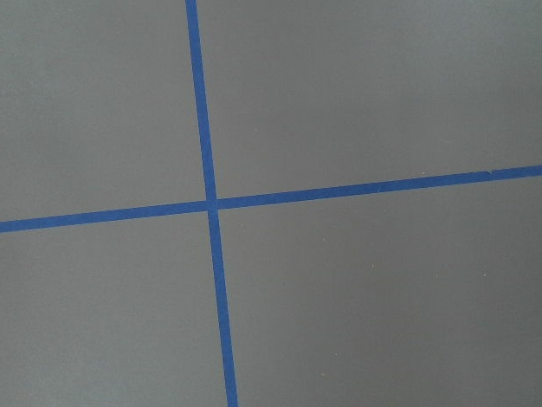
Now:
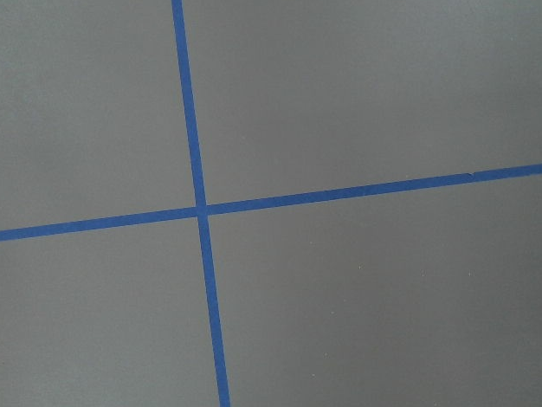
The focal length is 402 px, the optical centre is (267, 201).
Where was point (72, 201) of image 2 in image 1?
[79, 192]
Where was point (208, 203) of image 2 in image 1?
[218, 196]
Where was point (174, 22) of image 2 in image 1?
[186, 9]
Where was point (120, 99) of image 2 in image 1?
[130, 88]
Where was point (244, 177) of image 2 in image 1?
[256, 171]
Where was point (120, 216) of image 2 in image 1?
[128, 209]
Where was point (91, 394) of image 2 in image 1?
[96, 389]
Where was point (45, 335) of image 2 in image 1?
[50, 329]
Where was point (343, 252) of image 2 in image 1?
[356, 250]
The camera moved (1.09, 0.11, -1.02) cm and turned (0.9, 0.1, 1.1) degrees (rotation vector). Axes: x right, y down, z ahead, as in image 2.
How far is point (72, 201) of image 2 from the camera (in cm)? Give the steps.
In image 1: (79, 192)
Lens distortion: small
With the camera's turn undone = (79, 192) rotated by (-0.9, -0.1, -1.1) degrees = (78, 202)
Disparity in x = 78 - 72 = 6 px, too small to triangulate
Depth ≈ 39.0 cm
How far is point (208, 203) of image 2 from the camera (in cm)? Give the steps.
In image 1: (218, 196)
Lens distortion: small
With the camera's turn undone = (218, 196) rotated by (-0.9, -0.1, -1.1) degrees = (217, 203)
Disparity in x = 217 - 208 = 9 px, too small to triangulate
Depth ≈ 39.2 cm
